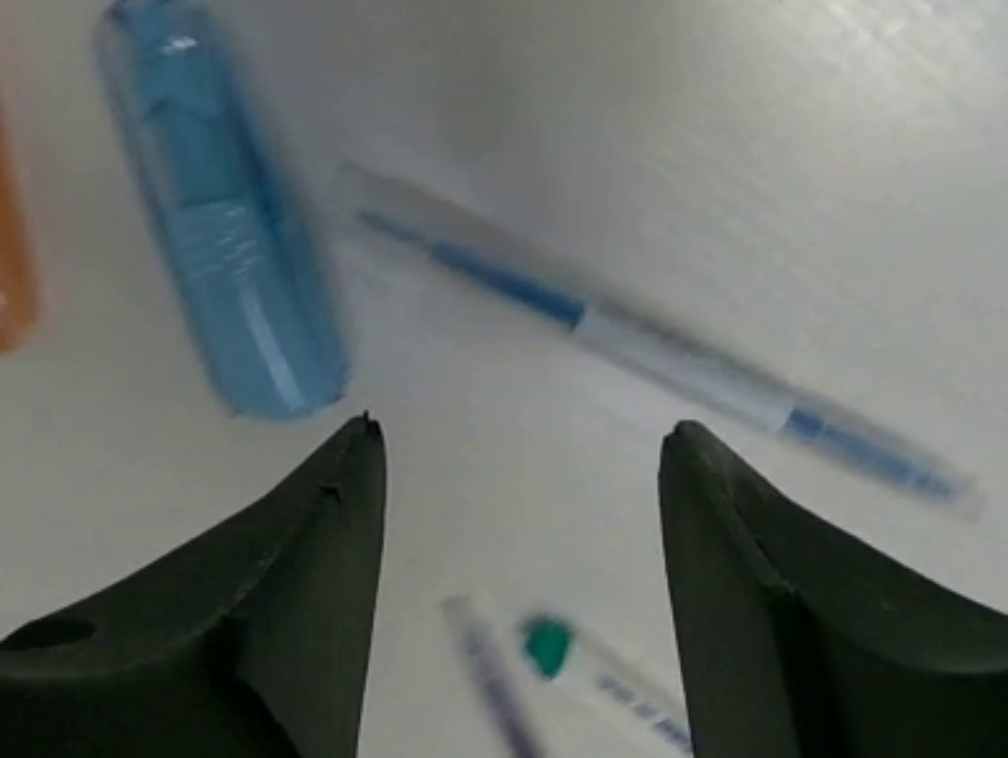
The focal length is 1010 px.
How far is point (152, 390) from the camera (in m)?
0.213
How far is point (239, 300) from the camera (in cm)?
18.8
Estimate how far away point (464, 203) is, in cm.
19.0
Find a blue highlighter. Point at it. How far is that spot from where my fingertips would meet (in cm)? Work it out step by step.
Where the fingertips would meet: at (521, 441), depth ~ 14.9 cm
Blue highlighter: at (223, 211), depth ~ 18.0 cm
Ahead = object depth - fingertip depth = 18.0 - 14.9 = 3.1 cm
Right of the fingertips ~ -5.4 cm
Down from the fingertips ~ -3.6 cm
Distance = sqrt(ahead**2 + right**2 + down**2) = sqrt(3.1**2 + (-5.4)**2 + (-3.6)**2) = 7.2 cm
